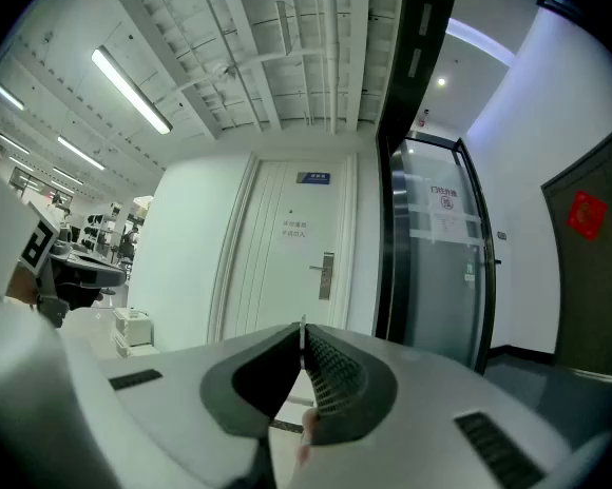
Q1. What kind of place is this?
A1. It looks like an indoor office or workshop area with white walls and an exposed white ceiling.

Q2. What is the range offset of the spot at (247,193) behind the spot at (267,284)?
A2. Around 250 mm

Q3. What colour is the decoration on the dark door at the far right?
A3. Red

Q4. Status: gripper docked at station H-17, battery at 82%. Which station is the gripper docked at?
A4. The gripper is docked at station H-17.

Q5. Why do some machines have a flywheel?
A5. A flywheel stores rotational energy and helps keep the machine's speed steady.

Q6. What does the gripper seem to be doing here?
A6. Possibly approaching a closed door

